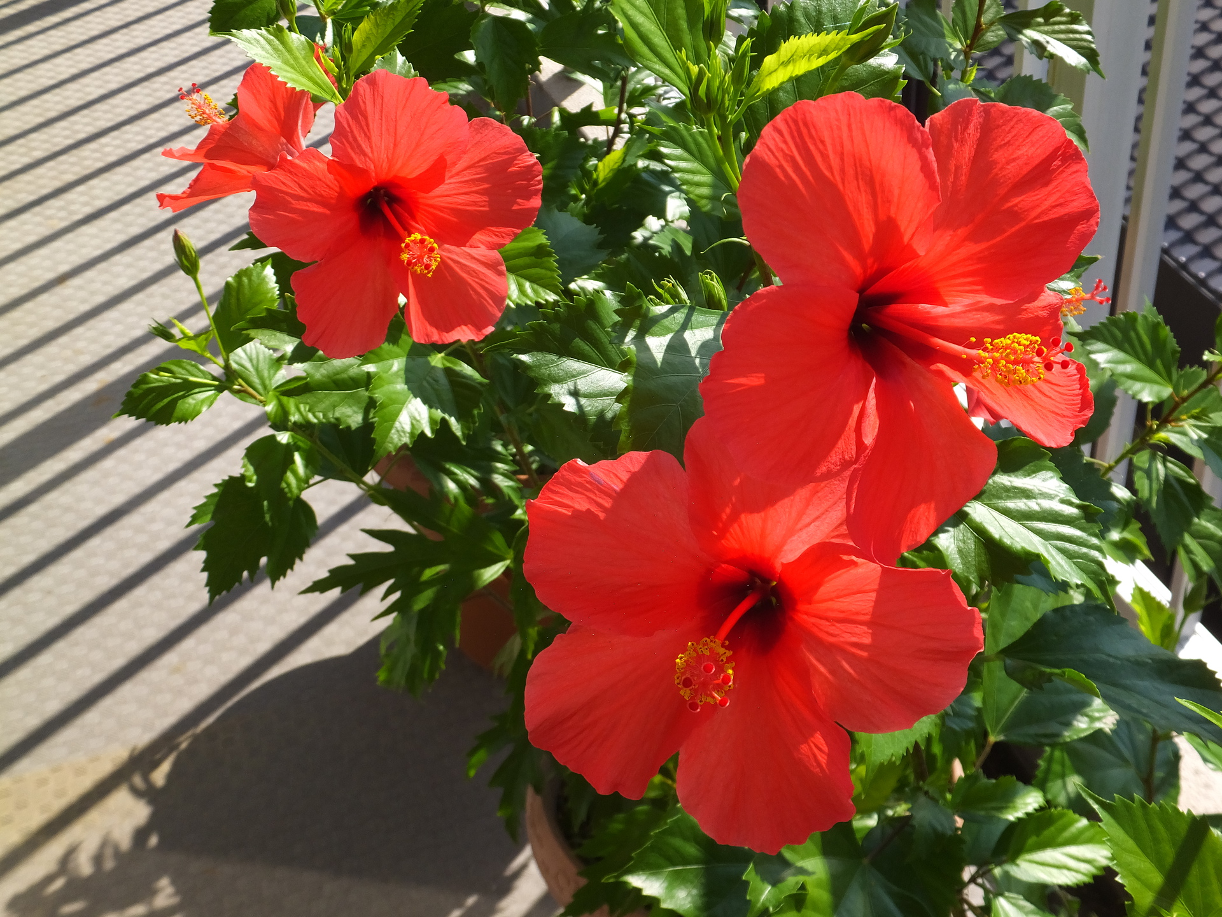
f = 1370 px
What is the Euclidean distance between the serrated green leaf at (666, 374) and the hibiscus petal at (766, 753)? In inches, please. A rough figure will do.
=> Approx. 5 in.
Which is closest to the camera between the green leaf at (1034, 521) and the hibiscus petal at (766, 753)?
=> The hibiscus petal.
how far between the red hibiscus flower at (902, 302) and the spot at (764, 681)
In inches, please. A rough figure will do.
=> Approx. 5 in.
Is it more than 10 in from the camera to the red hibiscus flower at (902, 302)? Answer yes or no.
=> Yes.
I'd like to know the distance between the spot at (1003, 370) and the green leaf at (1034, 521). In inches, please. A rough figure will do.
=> Approx. 4 in.
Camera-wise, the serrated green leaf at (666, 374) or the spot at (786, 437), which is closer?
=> The spot at (786, 437).
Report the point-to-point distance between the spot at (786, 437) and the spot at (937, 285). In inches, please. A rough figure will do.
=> Approx. 3 in.
